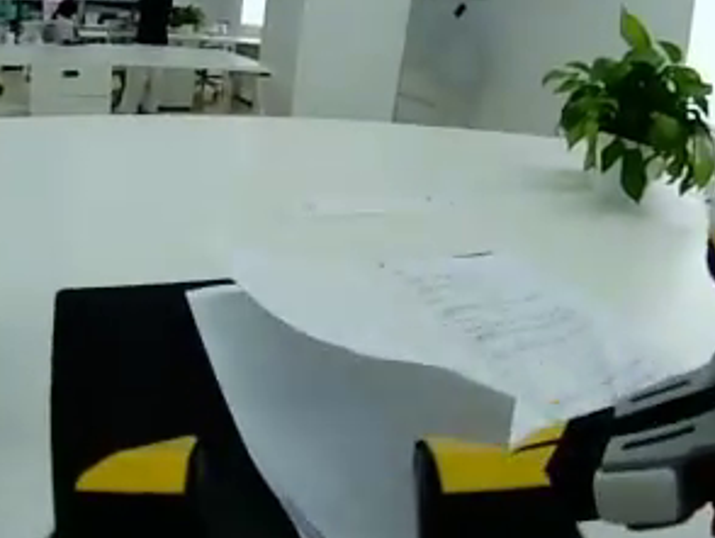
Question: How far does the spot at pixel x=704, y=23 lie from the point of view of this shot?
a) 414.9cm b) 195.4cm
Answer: b)

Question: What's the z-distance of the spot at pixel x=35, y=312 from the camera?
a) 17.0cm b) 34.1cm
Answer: b)

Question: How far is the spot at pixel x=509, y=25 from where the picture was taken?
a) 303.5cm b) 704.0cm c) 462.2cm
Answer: a)

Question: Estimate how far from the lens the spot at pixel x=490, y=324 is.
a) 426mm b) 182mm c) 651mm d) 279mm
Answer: a)

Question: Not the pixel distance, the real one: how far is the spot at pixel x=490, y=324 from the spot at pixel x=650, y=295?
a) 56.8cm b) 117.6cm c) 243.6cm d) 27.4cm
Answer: d)

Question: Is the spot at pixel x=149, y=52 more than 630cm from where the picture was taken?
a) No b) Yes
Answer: a)

